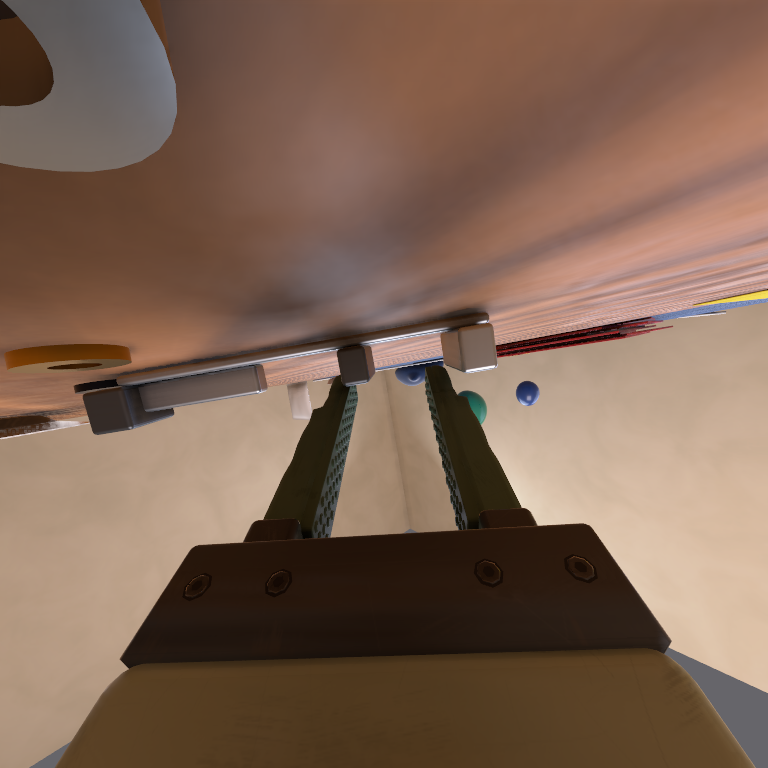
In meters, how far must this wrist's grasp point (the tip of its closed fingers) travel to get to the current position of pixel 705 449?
2.24

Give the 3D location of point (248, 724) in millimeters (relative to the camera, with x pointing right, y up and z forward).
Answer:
(-17, -42, 37)

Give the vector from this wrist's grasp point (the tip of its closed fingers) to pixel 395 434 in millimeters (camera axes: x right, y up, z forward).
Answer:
(136, -613, 3449)

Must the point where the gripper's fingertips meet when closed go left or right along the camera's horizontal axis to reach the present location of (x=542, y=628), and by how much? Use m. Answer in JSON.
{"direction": "right", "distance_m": 0.019}

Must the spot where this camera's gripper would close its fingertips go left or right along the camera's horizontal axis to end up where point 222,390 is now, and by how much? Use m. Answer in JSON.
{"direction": "left", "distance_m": 0.080}

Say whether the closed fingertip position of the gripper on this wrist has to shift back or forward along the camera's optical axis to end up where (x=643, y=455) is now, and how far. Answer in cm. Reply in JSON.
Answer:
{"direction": "forward", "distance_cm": 162.0}

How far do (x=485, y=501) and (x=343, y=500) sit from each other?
10.919ft

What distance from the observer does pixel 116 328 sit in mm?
67

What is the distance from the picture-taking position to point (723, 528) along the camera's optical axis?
1.57m

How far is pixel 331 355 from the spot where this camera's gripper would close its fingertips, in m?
0.09

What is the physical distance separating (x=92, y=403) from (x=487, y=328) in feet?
0.57

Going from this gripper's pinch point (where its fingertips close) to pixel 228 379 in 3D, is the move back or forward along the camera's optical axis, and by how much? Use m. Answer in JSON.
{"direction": "back", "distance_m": 0.029}

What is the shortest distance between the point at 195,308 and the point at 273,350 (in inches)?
2.74

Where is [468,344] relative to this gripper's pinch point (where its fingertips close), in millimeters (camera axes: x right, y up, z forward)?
(29, 15, -54)

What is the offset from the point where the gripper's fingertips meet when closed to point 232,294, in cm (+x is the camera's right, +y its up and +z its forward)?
(-3.3, 1.7, -11.0)

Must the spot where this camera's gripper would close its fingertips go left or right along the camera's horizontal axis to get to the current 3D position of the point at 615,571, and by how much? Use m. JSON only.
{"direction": "right", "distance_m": 0.034}

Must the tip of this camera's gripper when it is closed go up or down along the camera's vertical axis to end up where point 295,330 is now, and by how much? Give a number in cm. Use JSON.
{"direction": "up", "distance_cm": 1.9}

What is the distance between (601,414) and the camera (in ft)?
6.31

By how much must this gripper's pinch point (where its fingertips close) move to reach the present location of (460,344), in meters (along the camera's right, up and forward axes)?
(0.026, 0.015, -0.053)

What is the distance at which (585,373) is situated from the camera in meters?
1.96
